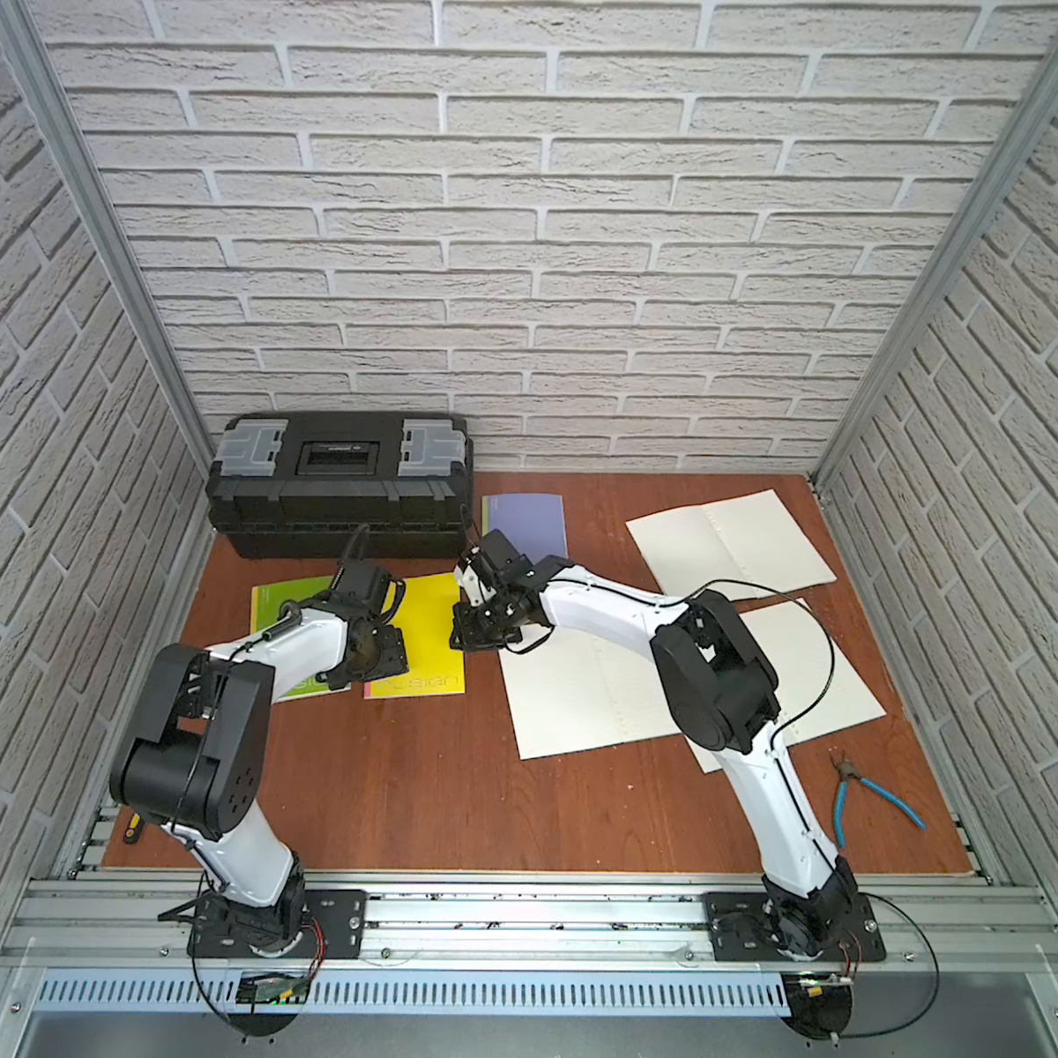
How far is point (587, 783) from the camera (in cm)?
86.8
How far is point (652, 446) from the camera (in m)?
1.229
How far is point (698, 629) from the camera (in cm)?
63.4
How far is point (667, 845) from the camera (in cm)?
81.8
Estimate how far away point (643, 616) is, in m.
0.629
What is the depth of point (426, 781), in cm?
86.8
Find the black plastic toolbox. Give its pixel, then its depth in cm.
(291, 484), 97.1 cm
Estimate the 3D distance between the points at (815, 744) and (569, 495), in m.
0.566
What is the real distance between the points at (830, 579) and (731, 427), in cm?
32.5
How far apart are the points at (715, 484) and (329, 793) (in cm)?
86.7
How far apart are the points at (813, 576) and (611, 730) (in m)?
0.462
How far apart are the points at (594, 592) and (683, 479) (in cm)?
62.4
